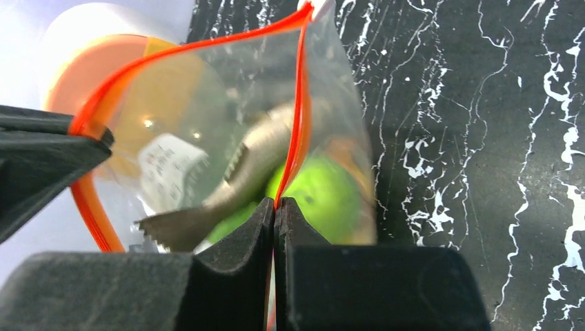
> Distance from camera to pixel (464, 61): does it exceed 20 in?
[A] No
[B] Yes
[A] No
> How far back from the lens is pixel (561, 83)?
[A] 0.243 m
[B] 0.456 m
[A] 0.243 m
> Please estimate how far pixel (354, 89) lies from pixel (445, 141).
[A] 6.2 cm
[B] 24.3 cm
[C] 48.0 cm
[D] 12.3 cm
[D] 12.3 cm
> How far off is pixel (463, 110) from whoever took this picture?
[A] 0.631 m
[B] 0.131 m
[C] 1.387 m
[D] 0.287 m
[D] 0.287 m
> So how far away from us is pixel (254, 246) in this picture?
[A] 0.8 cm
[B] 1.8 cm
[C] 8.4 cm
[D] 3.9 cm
[C] 8.4 cm
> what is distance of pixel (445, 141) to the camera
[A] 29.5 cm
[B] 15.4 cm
[A] 29.5 cm
